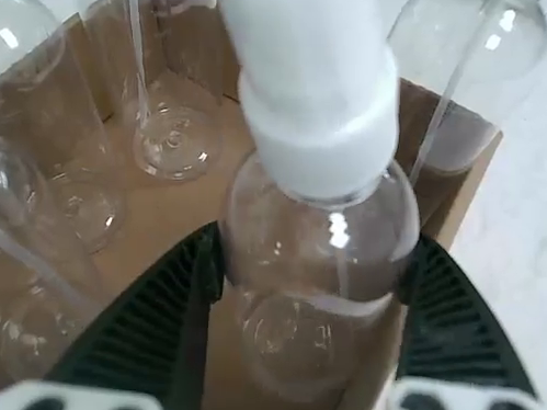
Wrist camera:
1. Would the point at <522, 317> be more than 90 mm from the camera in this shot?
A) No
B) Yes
B
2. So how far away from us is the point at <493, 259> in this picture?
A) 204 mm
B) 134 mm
A
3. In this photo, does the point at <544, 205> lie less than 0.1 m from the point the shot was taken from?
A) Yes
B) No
B
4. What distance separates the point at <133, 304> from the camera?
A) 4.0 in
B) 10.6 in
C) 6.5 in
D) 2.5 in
A
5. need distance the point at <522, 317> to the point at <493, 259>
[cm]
2.5 cm.
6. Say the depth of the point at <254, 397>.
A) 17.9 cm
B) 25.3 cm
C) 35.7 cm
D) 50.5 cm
A
